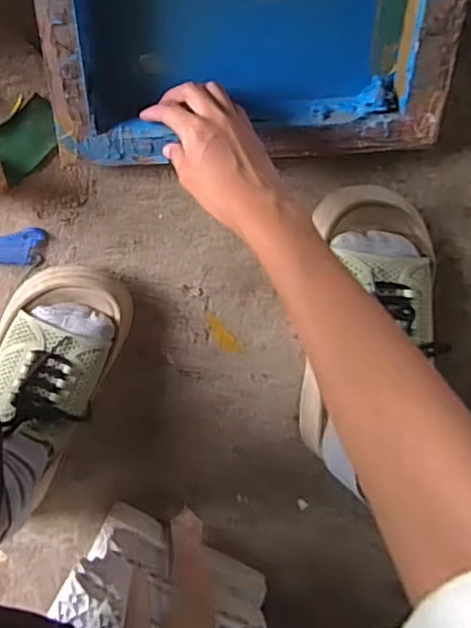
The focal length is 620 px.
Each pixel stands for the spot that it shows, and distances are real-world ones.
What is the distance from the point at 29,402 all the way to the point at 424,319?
321mm

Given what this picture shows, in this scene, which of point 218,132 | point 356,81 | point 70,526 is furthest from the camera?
point 70,526

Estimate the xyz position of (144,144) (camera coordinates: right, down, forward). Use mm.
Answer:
(-74, -139, 485)

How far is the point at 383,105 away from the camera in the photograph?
49.4 centimetres

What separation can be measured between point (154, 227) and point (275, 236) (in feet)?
0.600

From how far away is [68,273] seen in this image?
1.723 feet

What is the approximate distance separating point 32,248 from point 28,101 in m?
0.132

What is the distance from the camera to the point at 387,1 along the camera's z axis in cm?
44.5

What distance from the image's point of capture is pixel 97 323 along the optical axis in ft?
1.722

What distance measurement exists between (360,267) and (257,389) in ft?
0.528

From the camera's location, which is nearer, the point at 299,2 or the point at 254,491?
the point at 299,2

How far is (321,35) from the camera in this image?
0.457 m

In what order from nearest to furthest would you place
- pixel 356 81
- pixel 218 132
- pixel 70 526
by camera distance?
pixel 218 132 → pixel 356 81 → pixel 70 526

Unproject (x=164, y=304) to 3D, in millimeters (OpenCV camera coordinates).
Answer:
(-66, -13, 571)

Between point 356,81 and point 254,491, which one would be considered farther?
point 254,491

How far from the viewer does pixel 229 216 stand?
41.4cm

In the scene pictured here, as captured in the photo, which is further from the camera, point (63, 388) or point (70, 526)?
point (70, 526)

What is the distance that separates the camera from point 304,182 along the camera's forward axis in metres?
0.558

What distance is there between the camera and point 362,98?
497 mm

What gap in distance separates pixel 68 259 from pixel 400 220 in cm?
28.4

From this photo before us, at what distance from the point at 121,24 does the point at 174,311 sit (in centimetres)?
25.9

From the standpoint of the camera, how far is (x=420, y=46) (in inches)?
17.47

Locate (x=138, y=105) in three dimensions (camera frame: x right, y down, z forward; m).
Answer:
(-0.079, -0.172, 0.480)
